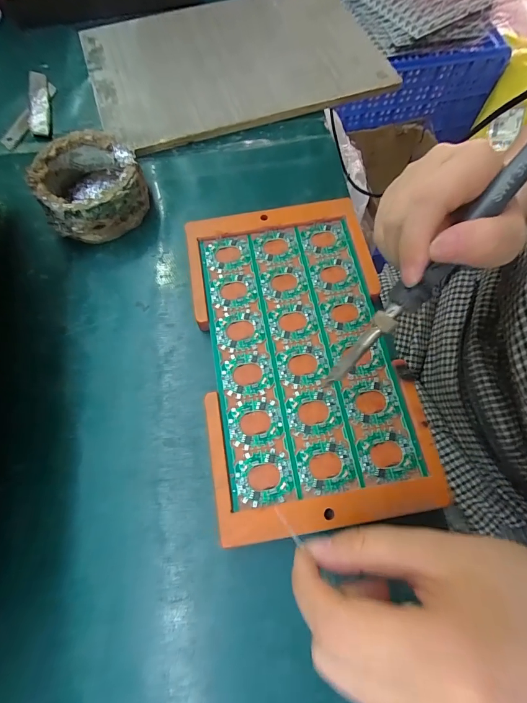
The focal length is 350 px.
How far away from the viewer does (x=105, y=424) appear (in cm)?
24.5

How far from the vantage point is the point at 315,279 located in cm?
27.3

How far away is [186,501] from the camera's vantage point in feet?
0.75

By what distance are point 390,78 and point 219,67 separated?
175 mm

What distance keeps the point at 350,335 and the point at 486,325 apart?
0.15 m

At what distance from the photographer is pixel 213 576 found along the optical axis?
0.21 m

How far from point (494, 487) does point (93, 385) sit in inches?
14.07

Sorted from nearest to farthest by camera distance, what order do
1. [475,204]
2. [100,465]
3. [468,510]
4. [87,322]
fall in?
[475,204] → [100,465] → [87,322] → [468,510]

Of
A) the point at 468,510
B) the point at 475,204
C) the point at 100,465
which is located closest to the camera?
the point at 475,204

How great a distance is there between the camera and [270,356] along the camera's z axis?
9.85 inches

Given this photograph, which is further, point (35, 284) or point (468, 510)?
point (468, 510)

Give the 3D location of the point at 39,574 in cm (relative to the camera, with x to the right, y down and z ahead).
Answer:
(-13.6, 13.6, 21.4)

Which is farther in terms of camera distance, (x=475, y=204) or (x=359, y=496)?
(x=359, y=496)

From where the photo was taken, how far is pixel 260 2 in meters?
0.40

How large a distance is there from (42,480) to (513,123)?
129.2cm

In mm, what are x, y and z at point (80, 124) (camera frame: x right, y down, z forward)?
(-182, -226, 352)

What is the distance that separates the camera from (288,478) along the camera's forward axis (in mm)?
220

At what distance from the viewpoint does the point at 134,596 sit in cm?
20.8

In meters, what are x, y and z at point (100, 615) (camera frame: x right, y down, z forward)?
(-0.095, 0.153, 0.204)

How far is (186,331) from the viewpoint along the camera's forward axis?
272 mm

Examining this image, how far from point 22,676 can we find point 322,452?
208mm

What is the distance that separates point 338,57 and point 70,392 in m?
0.42

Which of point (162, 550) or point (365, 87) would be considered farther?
point (365, 87)
